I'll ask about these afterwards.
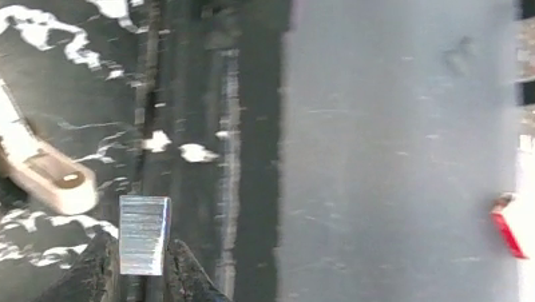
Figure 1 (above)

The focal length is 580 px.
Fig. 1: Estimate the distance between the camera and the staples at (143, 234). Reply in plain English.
14.0 cm, roughly.

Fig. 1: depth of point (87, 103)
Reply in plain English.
Looks like 36.4 cm.

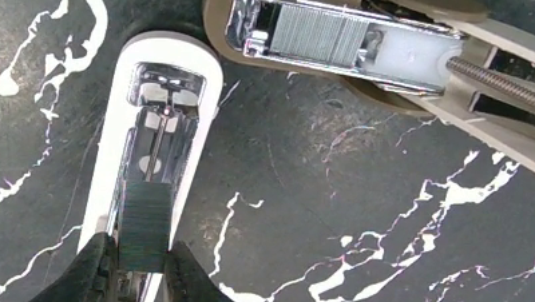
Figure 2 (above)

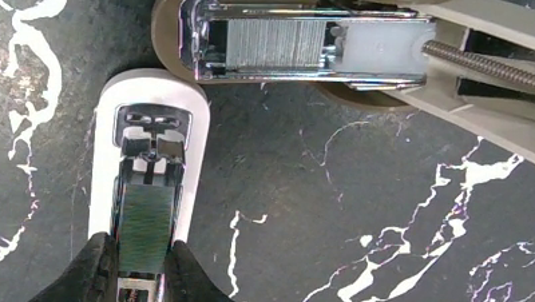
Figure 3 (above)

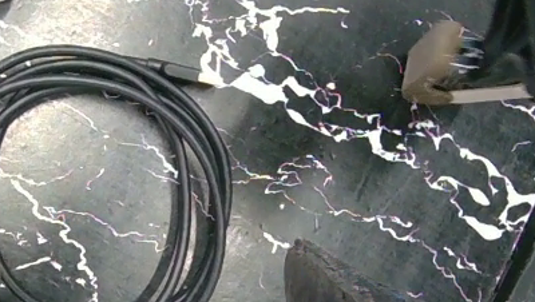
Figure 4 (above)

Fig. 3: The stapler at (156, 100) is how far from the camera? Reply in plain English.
The stapler at (156, 100) sits about 14.5 cm away.

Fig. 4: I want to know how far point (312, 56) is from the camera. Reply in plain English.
Looks like 33.1 cm.

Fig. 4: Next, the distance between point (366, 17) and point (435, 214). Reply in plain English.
Just about 11.9 cm.

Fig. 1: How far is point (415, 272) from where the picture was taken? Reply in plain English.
The depth is 58.6 cm.

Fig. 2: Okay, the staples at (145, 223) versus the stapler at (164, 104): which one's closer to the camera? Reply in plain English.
The nearer one is the staples.

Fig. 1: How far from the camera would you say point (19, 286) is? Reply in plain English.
Estimated at 32.0 cm.

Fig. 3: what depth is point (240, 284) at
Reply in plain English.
It's roughly 19.7 cm from the lens.

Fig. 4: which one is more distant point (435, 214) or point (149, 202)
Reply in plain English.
Point (435, 214) is more distant.

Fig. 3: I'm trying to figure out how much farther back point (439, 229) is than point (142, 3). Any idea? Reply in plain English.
5.5 cm farther.

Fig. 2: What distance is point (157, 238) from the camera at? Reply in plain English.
Looks like 13.4 cm.

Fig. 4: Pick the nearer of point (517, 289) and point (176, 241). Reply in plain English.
That's point (176, 241).

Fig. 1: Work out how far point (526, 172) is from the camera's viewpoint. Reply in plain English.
75.1 cm, roughly.

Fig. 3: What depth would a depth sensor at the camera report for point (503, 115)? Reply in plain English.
12.9 cm.

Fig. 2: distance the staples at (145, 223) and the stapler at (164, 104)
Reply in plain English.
Just about 3.6 cm.

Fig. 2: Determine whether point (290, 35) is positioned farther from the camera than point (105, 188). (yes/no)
No.

